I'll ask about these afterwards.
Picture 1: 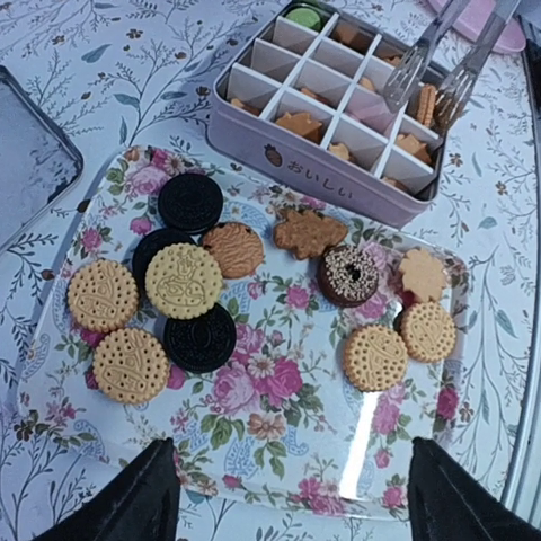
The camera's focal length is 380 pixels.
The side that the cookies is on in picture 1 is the left.
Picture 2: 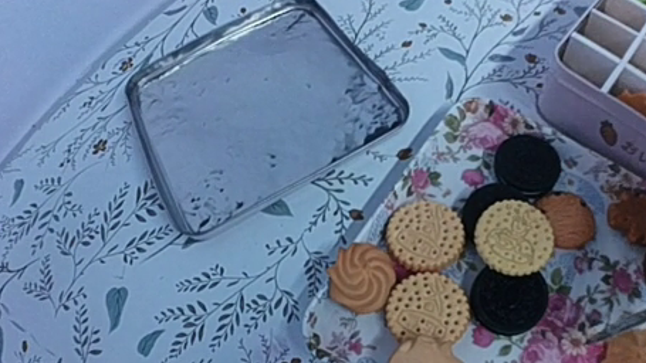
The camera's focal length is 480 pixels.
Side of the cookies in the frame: right.
